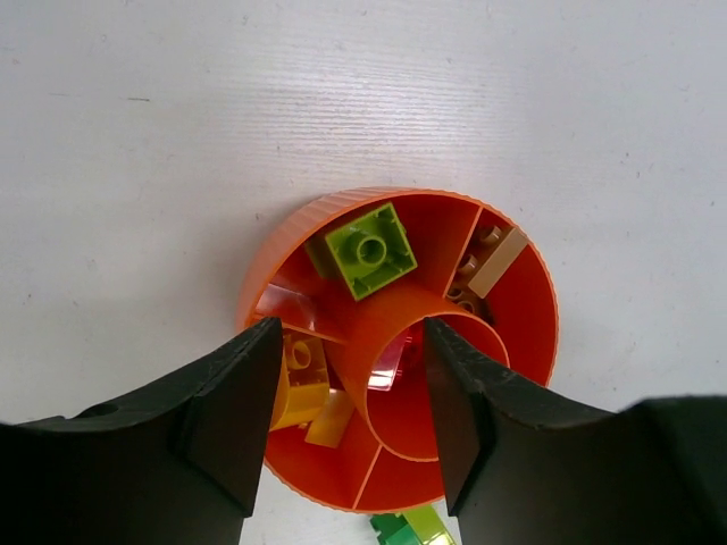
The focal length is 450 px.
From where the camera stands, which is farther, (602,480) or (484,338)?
(484,338)

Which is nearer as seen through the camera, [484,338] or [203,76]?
[484,338]

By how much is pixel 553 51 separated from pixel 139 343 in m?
0.309

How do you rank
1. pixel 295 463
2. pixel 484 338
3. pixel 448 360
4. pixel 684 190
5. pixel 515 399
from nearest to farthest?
pixel 515 399 → pixel 448 360 → pixel 484 338 → pixel 295 463 → pixel 684 190

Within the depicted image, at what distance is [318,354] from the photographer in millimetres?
217

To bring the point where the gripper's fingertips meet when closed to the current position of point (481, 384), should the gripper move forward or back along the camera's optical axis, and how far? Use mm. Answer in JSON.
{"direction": "back", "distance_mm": 62}

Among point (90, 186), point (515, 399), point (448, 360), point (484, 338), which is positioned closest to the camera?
point (515, 399)

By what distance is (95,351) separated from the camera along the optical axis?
240 millimetres

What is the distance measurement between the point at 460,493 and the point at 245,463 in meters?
0.052

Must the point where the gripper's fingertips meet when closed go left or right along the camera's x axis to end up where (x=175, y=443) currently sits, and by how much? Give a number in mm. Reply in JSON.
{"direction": "left", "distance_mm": 24}

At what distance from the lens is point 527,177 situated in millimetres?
298

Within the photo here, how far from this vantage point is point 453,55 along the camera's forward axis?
0.264 m

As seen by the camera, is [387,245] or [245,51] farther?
[245,51]

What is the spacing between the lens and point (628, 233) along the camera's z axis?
33.5 centimetres

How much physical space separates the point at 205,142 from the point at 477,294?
0.161 meters

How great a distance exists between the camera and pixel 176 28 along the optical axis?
0.717ft

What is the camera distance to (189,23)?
220 mm

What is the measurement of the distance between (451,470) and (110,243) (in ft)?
0.686

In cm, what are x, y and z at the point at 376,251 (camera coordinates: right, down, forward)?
(0.4, -1.2, 18.7)

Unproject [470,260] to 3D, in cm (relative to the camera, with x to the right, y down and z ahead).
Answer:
(4.3, -0.8, 18.3)

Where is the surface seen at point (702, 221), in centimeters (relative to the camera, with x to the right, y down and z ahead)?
(27.1, -4.6, 35.5)

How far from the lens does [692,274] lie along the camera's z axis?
1.197 feet

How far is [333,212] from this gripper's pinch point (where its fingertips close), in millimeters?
45

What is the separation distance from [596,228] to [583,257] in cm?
2.3

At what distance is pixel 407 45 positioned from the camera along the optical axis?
0.254 meters

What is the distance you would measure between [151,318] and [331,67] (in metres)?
0.171

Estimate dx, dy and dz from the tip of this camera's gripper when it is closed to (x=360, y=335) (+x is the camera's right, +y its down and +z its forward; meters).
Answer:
(0.003, 0.006, 0.025)
